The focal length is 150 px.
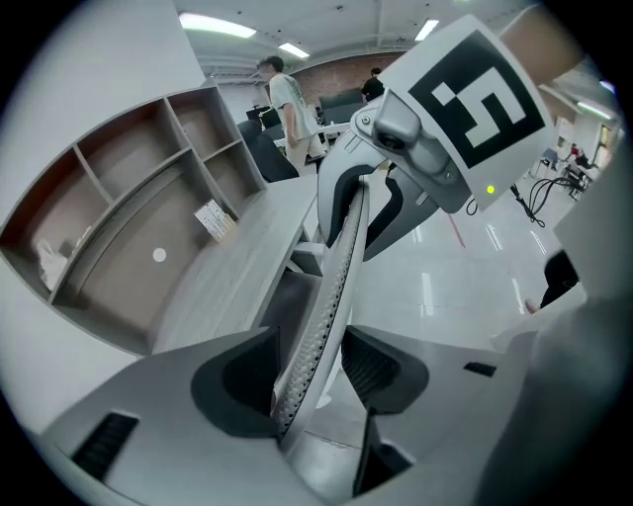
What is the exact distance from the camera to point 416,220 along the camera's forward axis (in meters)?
0.106

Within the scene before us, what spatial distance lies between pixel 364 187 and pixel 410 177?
0.172 ft

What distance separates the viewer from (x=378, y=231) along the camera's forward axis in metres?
0.127

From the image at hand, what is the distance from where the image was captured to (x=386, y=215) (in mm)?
122

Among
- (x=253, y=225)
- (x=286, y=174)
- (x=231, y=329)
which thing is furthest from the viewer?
(x=286, y=174)

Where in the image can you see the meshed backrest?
(332, 288)

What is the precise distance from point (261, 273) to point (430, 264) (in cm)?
115.3

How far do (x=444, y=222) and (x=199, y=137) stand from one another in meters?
1.858

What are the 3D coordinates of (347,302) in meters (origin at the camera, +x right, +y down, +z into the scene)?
(0.020, 0.030, 0.085)

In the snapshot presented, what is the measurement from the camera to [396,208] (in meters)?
0.112

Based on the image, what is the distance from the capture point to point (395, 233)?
0.391ft

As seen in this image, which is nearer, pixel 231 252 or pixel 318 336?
pixel 318 336

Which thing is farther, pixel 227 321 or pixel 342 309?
pixel 227 321

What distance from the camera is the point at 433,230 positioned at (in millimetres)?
1101

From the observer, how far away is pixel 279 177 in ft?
3.334

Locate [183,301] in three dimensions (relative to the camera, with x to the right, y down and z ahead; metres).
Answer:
(-0.417, 0.156, 0.373)

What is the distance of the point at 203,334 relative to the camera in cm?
28.5

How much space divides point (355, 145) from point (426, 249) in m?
1.271
